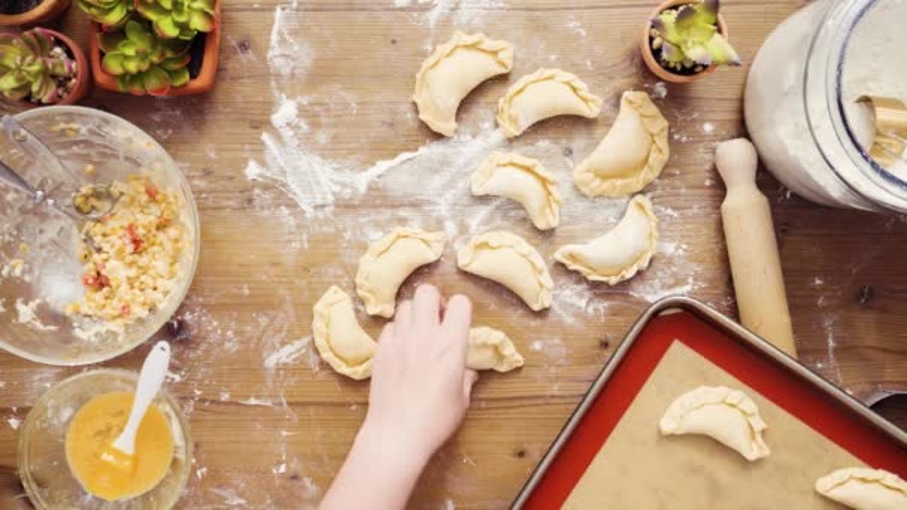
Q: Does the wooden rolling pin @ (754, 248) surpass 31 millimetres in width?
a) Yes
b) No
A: a) Yes
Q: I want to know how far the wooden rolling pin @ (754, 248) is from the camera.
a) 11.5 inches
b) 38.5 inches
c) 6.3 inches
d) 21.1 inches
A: b) 38.5 inches
